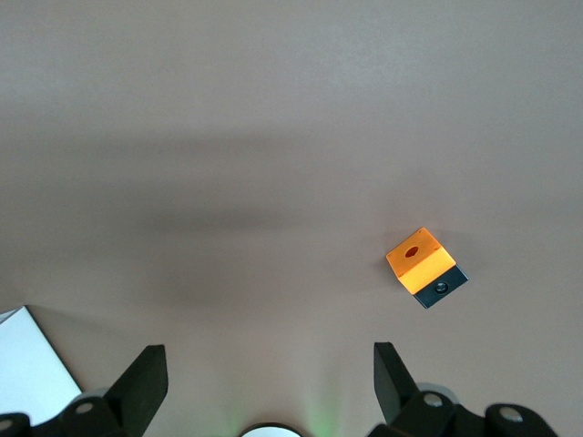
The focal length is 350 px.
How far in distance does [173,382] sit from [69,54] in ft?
1.75

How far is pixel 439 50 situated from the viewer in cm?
43.5

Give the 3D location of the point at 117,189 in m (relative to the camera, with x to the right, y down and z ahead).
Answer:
(-0.253, -0.043, 0.502)

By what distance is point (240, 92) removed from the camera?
45.6 centimetres

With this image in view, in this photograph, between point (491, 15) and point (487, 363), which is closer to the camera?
point (491, 15)

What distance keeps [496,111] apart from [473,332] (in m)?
0.35

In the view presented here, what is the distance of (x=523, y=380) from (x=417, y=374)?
7.24 inches

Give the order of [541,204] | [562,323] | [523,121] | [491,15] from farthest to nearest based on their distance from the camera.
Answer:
[562,323]
[541,204]
[523,121]
[491,15]

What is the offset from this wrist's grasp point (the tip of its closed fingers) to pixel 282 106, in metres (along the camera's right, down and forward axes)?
(-0.003, -0.209, 0.297)

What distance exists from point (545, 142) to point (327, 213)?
30.8cm

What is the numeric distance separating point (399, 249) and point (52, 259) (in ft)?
1.73

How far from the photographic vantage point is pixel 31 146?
484mm

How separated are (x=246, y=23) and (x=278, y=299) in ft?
1.28

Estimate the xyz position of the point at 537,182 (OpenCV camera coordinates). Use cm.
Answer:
(34.1, -5.2, 48.8)

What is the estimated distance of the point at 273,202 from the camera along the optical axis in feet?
1.66

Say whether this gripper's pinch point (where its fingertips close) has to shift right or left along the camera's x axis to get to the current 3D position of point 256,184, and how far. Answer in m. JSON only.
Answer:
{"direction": "left", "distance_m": 0.041}

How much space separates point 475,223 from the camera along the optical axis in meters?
0.51

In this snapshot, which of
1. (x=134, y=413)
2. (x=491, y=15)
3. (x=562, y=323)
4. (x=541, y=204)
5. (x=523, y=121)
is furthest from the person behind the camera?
(x=562, y=323)

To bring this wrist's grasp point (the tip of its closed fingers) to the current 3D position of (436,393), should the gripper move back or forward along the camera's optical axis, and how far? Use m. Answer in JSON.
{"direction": "back", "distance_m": 0.050}

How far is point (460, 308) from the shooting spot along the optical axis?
55.8 cm

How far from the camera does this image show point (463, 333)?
0.57 m

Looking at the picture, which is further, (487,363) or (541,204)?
(487,363)

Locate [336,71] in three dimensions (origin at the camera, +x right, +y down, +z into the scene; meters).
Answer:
(0.054, -0.189, 0.446)

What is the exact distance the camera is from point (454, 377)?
23.79 inches

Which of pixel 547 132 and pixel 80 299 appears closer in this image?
pixel 547 132

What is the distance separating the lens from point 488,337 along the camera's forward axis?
57.5 cm

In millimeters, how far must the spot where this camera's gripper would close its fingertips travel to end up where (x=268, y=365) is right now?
479
